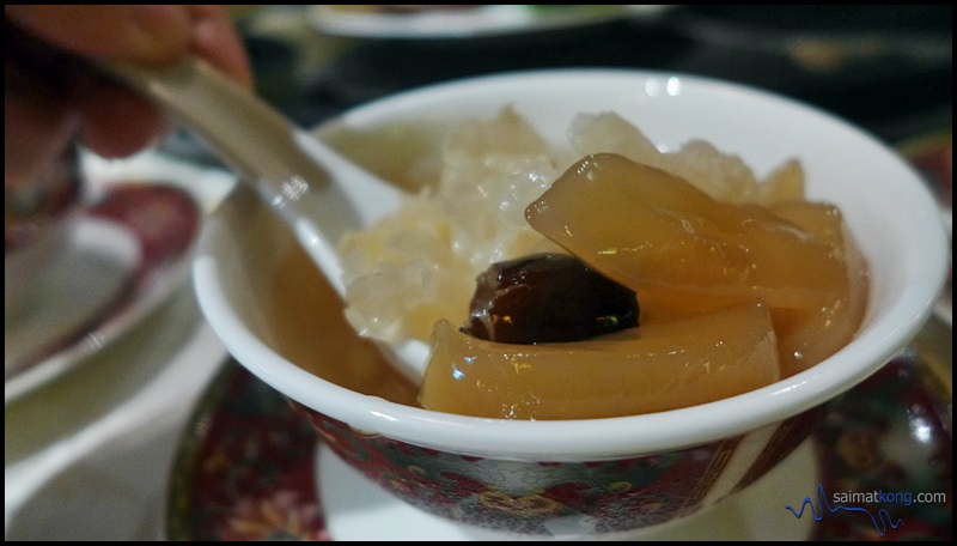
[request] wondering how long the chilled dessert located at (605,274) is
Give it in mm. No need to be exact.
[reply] 79
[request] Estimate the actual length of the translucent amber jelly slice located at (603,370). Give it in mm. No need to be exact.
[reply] 49
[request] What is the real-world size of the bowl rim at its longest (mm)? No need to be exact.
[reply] 92
